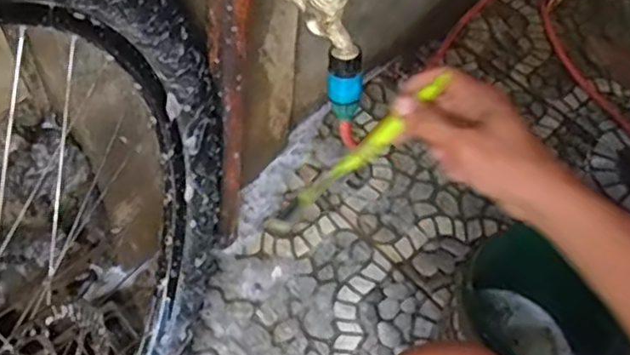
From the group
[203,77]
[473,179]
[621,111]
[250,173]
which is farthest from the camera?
[621,111]

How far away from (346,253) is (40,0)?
2.033ft

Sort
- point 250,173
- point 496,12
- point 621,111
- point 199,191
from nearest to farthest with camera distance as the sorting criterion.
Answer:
1. point 199,191
2. point 250,173
3. point 621,111
4. point 496,12

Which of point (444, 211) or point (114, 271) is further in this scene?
point (444, 211)

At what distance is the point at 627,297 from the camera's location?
19.00 inches

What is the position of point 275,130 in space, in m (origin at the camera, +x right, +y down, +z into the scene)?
(-0.056, -0.065, 0.938)

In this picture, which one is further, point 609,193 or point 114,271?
point 609,193

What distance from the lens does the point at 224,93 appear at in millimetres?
667

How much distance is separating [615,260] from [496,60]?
745 millimetres

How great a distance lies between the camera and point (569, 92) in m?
1.131

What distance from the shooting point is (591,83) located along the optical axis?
1139 mm

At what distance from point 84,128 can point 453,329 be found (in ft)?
1.449

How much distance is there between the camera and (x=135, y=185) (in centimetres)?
78.6

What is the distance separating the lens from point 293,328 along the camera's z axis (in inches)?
34.60

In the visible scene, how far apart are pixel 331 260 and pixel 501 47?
52.1 centimetres

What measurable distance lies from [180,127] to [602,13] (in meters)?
0.943

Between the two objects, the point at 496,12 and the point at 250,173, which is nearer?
the point at 250,173

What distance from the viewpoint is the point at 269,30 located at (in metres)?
0.767

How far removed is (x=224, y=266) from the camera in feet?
3.020

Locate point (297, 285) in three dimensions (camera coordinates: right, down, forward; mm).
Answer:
(-24, 143, 914)

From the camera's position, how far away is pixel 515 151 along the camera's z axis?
1.655 ft

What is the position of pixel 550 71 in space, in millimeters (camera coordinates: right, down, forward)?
(389, -177, 1156)

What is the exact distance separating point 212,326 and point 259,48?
0.359m
